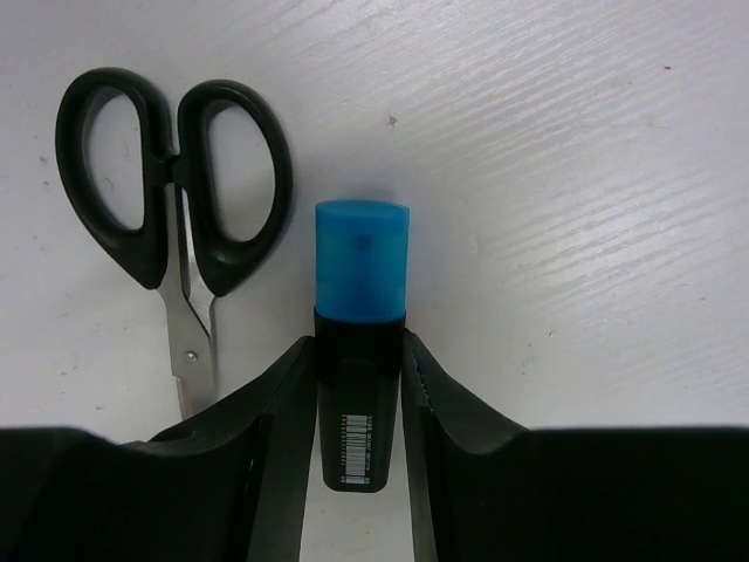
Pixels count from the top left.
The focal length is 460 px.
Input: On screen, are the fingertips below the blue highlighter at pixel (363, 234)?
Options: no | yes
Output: yes
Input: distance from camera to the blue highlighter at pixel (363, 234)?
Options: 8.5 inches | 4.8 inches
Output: 4.8 inches
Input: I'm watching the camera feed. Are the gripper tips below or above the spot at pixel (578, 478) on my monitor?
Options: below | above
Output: above
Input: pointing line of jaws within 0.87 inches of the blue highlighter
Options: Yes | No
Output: No
